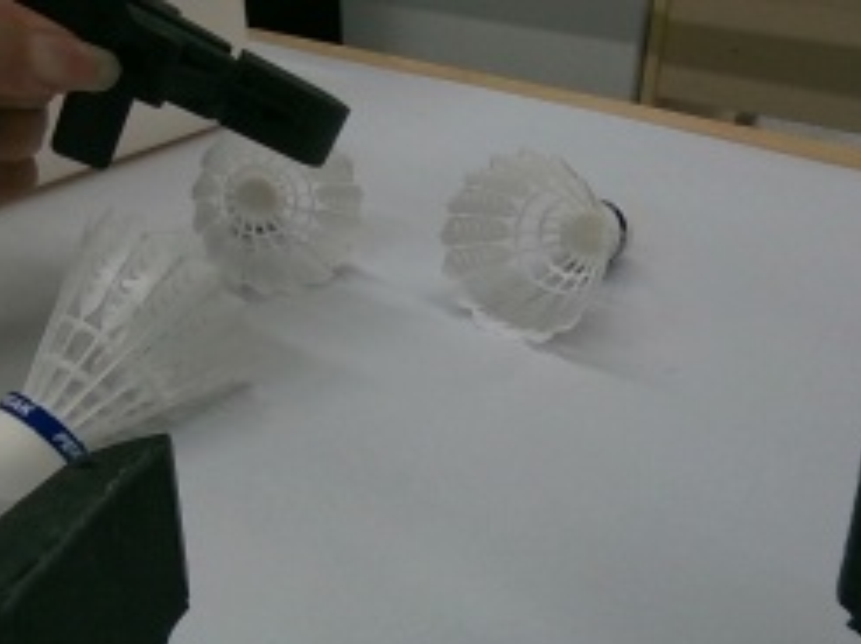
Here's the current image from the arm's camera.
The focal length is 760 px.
### Would the shuttlecock at <533, 236> make it through a 3 cm-wide passage? Answer yes or no.
No

### Along the viewing direction, how far away is the shuttlecock at <533, 236>? Report lengths in cm.
25.7 cm

